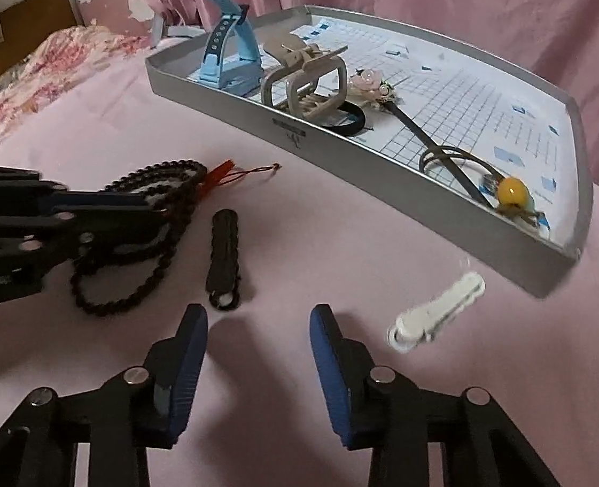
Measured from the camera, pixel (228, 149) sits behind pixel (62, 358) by 88 millimetres.
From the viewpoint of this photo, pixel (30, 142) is 233 millimetres away.
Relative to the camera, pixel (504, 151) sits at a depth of 202 millimetres.
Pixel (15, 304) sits 129 millimetres from the camera.
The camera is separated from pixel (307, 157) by 189 millimetres.
